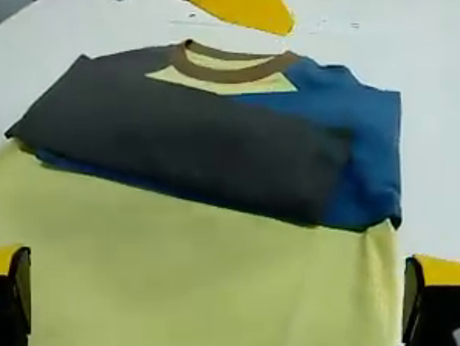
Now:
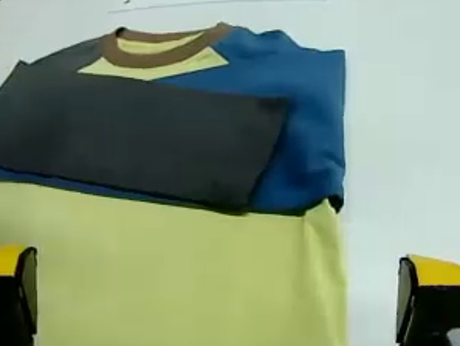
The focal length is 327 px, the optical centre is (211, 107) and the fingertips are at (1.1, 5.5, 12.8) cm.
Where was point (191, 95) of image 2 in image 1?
[262, 114]
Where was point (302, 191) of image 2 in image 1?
[365, 211]
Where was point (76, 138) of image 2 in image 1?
[145, 138]
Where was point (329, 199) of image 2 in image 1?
[390, 219]
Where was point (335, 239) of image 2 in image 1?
[393, 255]
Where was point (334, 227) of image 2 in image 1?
[393, 245]
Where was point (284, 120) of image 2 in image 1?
[349, 147]
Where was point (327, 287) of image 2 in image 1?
[385, 299]
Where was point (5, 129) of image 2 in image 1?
[69, 119]
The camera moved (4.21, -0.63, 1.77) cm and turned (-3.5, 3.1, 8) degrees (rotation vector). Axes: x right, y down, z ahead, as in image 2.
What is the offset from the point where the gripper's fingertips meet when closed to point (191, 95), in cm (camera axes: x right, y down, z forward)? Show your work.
Match in image 1: (262, 114)
Lens distortion: small
Without the rotation = (262, 114) rotated by (3.5, -3.1, -8) degrees = (243, 88)
Parallax in x = 243 − 191 = 52 px
Pixels from centre = 243 − 211 = 32 px
Depth = (focal length × move right − pixels from centre × move ahead) ÷ parallax = (327 × 4.21 − 32 × 1.77) ÷ 52 = (1376.67 − 56.64) ÷ 52 = 1320.03 ÷ 52 = 25.4 cm
Right of the camera = (x − centre x) × depth ÷ focal length = (191 − 211) × 25.4 ÷ 327 = -1.6 cm
Down from the camera = (y − centre y) × depth ÷ focal length = (95 − 107) × 25.4 ÷ 327 = -0.9 cm
Offset = (right, down, depth) − fingertips = (-1.6, -0.9, 25.4) − (1.1, 5.5, 12.8) = (-2.7, -6.4, 12.6) cm
Between the fingers? no
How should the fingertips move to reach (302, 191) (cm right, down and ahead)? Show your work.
Match in image 1: (365, 211)
Lens distortion: too large to triangulate
Depth by eye ≈ 17.2 cm
Right of the camera ≈ 5.1 cm
Down from the camera ≈ 4.6 cm
Offset = (right, down, depth) − fingertips = (5.1, 4.6, 17.2) − (1.1, 5.5, 12.8) = (4.0, -0.9, 4.4) cm
Between the fingers? no
